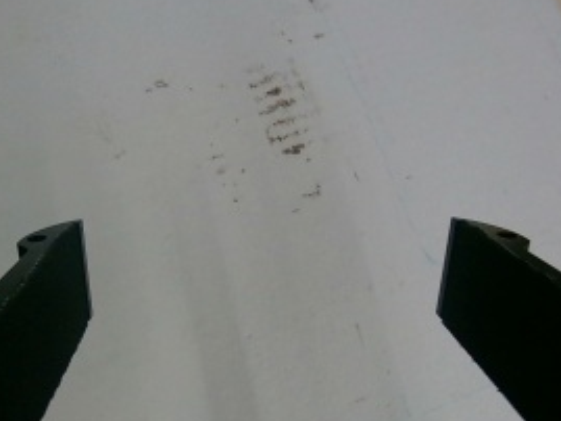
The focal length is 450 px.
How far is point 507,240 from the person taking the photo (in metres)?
0.093

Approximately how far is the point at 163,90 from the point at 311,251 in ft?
0.495

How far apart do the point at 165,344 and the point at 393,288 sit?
155 mm

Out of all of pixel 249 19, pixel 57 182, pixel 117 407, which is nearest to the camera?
pixel 117 407

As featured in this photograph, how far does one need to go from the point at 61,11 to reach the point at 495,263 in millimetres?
327

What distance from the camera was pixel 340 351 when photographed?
0.981 feet

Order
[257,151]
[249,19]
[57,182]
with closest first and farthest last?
1. [57,182]
2. [257,151]
3. [249,19]

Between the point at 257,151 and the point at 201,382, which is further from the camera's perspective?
the point at 257,151

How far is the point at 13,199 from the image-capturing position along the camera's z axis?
0.267 metres

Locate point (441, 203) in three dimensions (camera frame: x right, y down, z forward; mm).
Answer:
(113, -5, 343)

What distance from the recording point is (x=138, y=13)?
0.319 metres

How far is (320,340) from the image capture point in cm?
29.7

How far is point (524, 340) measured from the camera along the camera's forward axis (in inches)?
3.33

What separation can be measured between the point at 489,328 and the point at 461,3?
0.370 metres

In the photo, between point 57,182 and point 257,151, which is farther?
point 257,151

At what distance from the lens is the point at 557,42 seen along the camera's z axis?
1.334 feet

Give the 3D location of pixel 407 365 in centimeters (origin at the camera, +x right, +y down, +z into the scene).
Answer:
(8.1, 10.2, 30.8)

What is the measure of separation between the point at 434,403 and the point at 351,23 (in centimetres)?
27.8

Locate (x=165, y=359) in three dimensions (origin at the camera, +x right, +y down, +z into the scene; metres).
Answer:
(-0.071, 0.092, 0.270)

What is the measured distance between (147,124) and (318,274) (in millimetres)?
154

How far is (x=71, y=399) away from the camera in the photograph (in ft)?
0.822

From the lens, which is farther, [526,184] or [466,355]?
[526,184]

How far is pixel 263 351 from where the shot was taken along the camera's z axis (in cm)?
28.6
